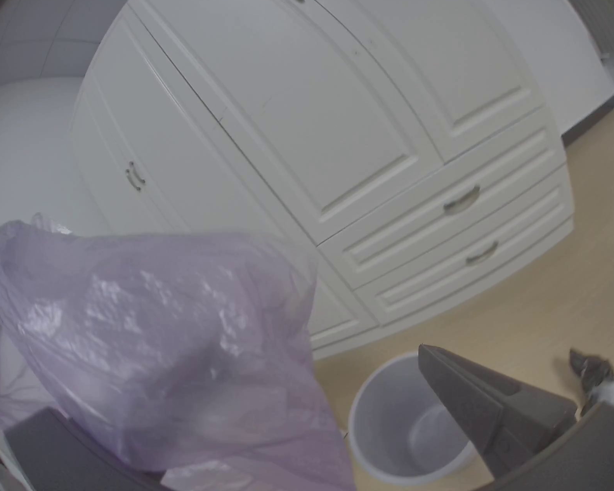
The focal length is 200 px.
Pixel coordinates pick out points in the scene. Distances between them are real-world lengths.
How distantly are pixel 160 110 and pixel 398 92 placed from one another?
68.9 centimetres

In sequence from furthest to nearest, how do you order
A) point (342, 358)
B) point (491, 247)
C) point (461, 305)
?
point (342, 358) → point (461, 305) → point (491, 247)

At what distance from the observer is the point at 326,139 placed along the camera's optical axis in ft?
1.467

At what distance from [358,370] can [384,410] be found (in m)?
0.328

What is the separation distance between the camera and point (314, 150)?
464 mm

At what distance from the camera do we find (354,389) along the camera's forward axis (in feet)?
1.872

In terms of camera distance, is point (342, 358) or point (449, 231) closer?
point (449, 231)

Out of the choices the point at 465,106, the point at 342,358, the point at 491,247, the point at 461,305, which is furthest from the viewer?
the point at 342,358

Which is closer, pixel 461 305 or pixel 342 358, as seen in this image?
pixel 461 305

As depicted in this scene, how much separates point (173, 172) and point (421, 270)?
2.711ft

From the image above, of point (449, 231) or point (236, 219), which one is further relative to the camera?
point (236, 219)

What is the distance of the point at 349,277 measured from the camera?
0.588 m

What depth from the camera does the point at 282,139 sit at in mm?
468

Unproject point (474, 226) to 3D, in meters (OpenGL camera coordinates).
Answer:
(0.450, 0.053, -0.437)

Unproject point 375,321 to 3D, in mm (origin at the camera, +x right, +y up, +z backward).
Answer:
(235, -260, -639)

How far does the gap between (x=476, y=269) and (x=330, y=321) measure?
0.511 metres

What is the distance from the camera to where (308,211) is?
1.743ft

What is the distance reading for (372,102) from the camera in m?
0.389

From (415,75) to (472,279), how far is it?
0.585m

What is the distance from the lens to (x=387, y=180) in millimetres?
454

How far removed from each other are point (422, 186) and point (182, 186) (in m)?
0.703

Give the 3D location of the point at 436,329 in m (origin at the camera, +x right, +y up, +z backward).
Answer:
(0.421, -0.275, -0.552)

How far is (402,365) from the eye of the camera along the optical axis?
329 mm
